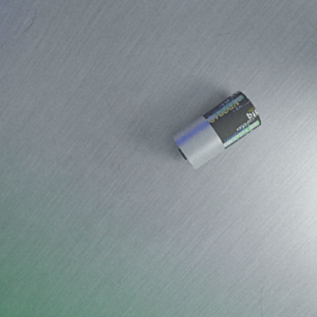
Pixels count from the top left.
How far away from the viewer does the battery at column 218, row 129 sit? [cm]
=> 19.3
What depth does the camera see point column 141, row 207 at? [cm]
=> 22.6
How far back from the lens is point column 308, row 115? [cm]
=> 21.8
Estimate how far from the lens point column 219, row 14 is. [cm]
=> 20.8
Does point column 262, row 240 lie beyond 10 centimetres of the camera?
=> yes
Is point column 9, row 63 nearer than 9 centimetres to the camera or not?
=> no
